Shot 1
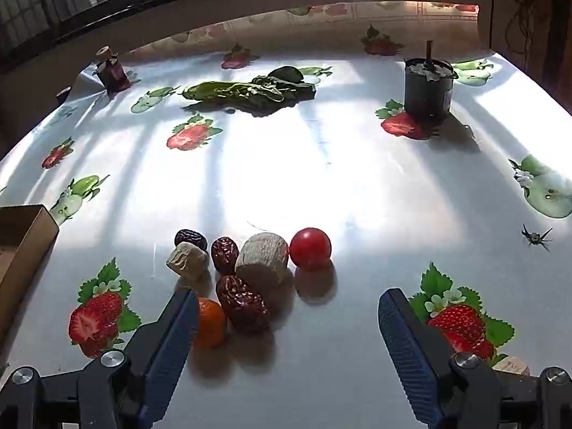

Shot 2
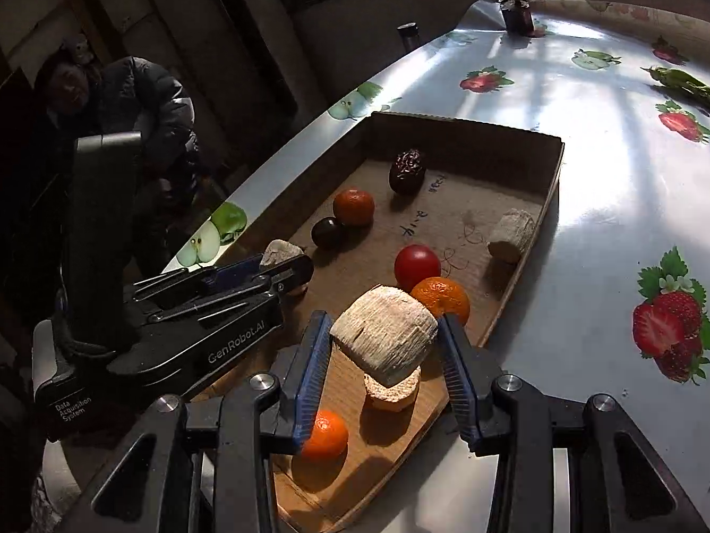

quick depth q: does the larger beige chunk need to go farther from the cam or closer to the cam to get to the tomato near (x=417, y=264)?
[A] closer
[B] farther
B
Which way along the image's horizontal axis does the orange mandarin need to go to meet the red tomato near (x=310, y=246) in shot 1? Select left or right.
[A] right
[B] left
A
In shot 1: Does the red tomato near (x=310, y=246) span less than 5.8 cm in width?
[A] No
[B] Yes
B
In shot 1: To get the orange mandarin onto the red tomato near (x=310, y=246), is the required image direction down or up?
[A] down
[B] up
B
